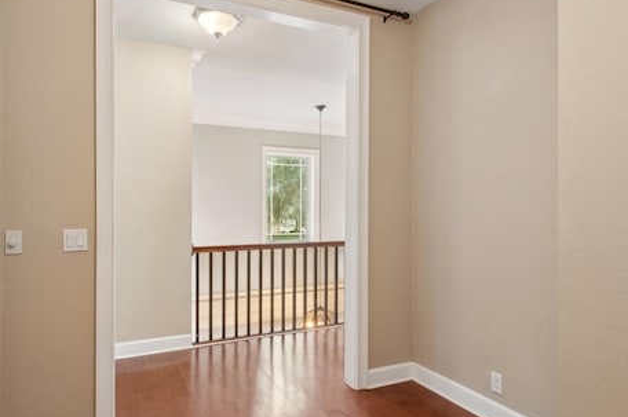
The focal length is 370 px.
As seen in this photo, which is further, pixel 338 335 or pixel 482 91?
pixel 338 335

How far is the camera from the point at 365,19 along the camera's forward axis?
265 centimetres

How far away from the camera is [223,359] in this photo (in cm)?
304

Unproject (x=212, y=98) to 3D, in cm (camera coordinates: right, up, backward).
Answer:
(-150, 161, -524)

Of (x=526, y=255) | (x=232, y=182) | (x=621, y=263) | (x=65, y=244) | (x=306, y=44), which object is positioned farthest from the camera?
(x=232, y=182)

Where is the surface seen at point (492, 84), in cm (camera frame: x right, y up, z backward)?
(102, 73, -236)

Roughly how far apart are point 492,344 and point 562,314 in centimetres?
107

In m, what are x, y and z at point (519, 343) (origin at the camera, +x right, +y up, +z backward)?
(1.11, -0.74, -2.23)

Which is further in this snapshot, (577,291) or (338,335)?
(338,335)

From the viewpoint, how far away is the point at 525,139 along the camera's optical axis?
7.25ft

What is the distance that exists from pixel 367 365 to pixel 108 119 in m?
2.29

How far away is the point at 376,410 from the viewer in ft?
7.84

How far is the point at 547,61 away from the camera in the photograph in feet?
6.90

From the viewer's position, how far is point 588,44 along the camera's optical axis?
133cm

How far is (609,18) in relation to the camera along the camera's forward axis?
50.3 inches

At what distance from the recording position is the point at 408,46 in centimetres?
288

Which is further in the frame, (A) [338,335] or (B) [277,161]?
(B) [277,161]

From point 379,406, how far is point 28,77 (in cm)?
274

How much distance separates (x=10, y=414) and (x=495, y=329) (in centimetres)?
263

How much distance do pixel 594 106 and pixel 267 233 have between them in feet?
19.1

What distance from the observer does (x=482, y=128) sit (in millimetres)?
2416

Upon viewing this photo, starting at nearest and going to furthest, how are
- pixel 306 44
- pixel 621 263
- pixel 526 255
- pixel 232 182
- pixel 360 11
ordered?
pixel 621 263, pixel 526 255, pixel 360 11, pixel 306 44, pixel 232 182

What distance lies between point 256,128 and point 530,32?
16.3 feet
